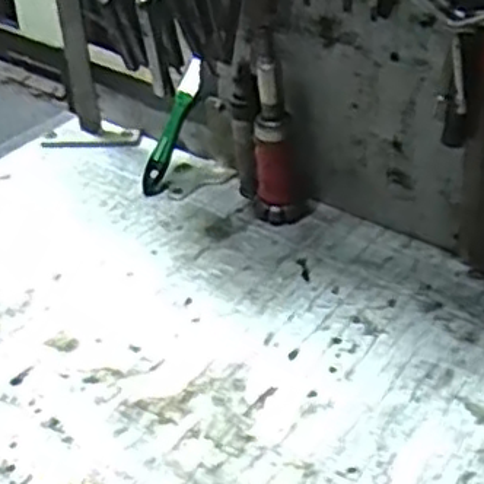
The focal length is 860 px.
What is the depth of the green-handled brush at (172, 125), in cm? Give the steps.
Edges: (201, 59), (146, 196)
Actual size across the view ≈ 15.0 cm
Size in pixels = √((201 - 146)² + (196 - 59)²) = 148 px
Distance = focal length × actual size / size in pixels = 860 × 15.0 / 148 = 87.2 cm
